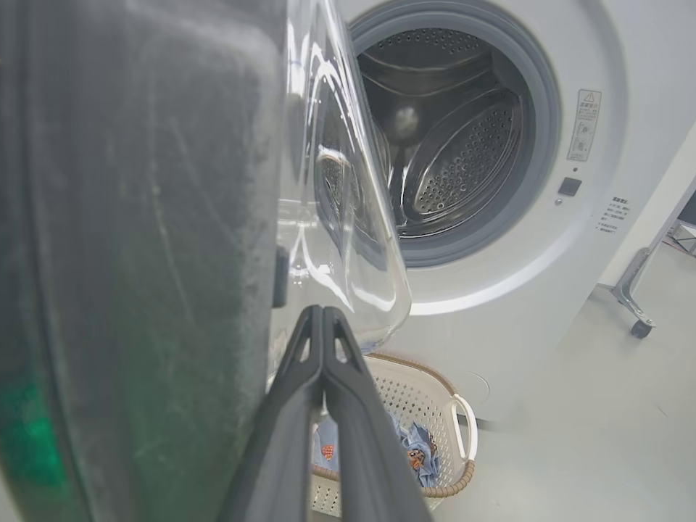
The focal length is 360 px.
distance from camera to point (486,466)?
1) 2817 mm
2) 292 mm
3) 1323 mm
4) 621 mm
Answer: 4
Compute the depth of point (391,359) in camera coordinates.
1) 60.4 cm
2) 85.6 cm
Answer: 1
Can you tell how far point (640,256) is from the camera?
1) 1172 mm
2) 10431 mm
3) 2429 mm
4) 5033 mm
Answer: 1
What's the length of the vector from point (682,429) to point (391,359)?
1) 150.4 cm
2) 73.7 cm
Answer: 2
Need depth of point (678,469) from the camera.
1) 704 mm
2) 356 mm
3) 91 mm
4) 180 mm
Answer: 1
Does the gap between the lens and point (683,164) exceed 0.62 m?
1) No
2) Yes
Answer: 2
